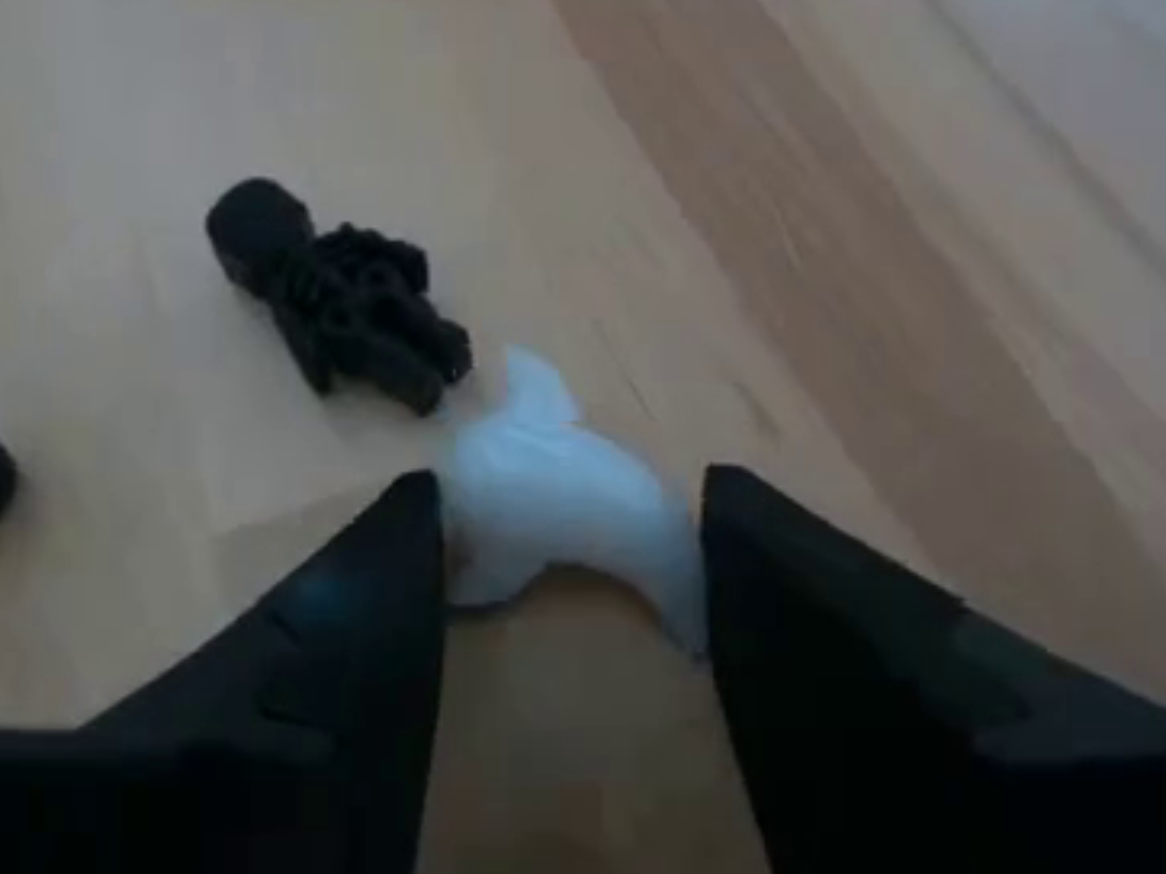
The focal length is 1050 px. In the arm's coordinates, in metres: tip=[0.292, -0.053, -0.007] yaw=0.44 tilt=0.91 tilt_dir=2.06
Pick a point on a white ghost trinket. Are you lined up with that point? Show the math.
White ghost trinket: pixel (554, 509)
Going straight down, the gripper lands at: (567, 514)
Error right in the picture ~ -0.001 m
Error up in the picture ~ -0.002 m
Picture right, in the arm's axes = (cos(yaw), sin(yaw)) = (cos(0.44), sin(0.44)) = (0.905, 0.426)
Picture up, in the arm's axes = (-sin(yaw), cos(yaw)) = (-0.426, 0.905)
Move = error right * picture right + error up * picture up = -0.001 * (0.905, 0.426) + (-0.002) * (-0.426, 0.905) = (0.000, -0.002) m
Goal = tip + move = (0.292, -0.053) + (0.000, -0.002) = (0.292, -0.055) m
Length of the move = sqrt(0.000**2 + (-0.002)**2) = 0.002 m
Lined up (within 0.02 m)? 0.002 < 0.02, so yes
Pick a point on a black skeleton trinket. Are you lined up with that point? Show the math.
Black skeleton trinket: pixel (345, 294)
Going straight down, the gripper lands at: (567, 514)
Error right in the picture ~ -0.023 m
Error up in the picture ~ 0.023 m
Picture right, in the arm's axes = (cos(yaw), sin(yaw)) = (cos(0.44), sin(0.44)) = (0.905, 0.426)
Picture up, in the arm's axes = (-sin(yaw), cos(yaw)) = (-0.426, 0.905)
Move = error right * picture right + error up * picture up = -0.023 * (0.905, 0.426) + 0.023 * (-0.426, 0.905) = (-0.031, 0.011) m
Goal = tip + move = (0.292, -0.053) + (-0.031, 0.011) = (0.261, -0.042) m
Length of the move = sqrt((-0.031)**2 + 0.011**2) = 0.033 m
Lined up (within 0.02 m)? 0.033 >= 0.02, so no
